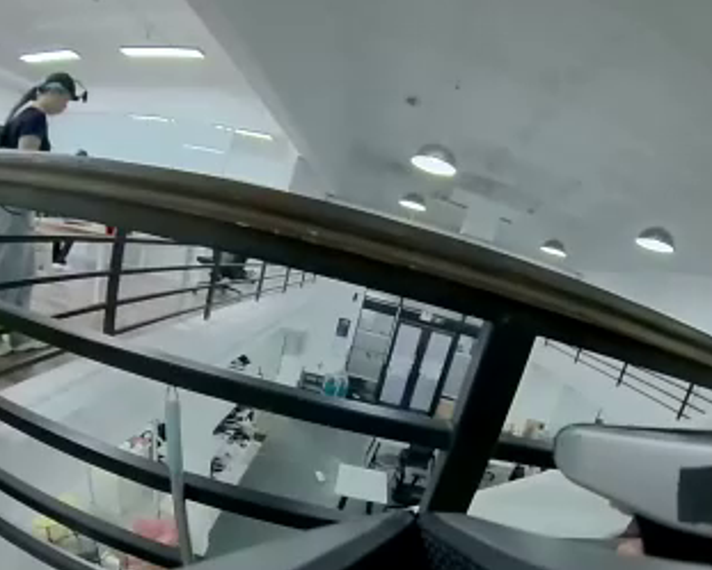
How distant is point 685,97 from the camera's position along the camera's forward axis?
219.1 centimetres

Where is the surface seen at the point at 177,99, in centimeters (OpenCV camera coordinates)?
(-253.9, -266.1, 454.8)

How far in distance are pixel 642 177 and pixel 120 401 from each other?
5.366 m

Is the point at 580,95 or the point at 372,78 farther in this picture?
the point at 372,78

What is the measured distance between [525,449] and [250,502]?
393 millimetres

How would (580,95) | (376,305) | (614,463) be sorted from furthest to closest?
(376,305), (580,95), (614,463)

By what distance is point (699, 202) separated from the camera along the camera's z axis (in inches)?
118.16

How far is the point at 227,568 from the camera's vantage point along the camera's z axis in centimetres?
6.3

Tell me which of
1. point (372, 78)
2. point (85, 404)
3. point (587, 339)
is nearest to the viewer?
point (587, 339)

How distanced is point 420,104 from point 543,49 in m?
1.703

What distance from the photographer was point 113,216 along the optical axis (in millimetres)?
394

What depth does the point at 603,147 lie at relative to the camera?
3375mm

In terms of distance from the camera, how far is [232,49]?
2.309m

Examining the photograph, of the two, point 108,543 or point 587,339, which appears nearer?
point 587,339

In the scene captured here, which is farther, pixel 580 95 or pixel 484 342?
pixel 580 95

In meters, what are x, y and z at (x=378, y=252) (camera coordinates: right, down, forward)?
(0.024, -0.035, 0.370)

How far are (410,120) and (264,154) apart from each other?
6.844 ft

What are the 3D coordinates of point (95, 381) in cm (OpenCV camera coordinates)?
(-134.7, 44.0, 153.7)

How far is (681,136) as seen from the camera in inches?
100.24

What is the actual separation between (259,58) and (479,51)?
2.078m

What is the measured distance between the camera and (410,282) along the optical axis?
0.376 m

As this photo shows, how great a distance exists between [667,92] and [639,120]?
0.471 metres

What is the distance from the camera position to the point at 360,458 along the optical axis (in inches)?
208.87
